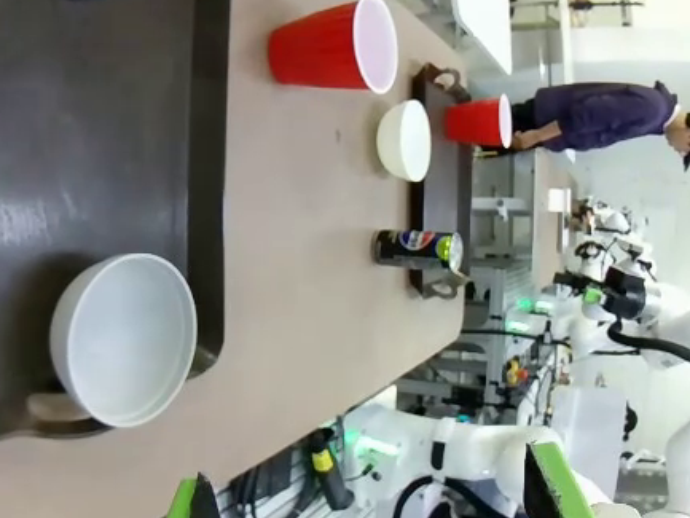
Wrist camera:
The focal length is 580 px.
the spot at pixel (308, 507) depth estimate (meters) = 0.982
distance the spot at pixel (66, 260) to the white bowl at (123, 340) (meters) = 0.074
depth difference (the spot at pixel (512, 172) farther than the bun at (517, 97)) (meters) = no bun visible
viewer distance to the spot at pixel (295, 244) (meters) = 0.624
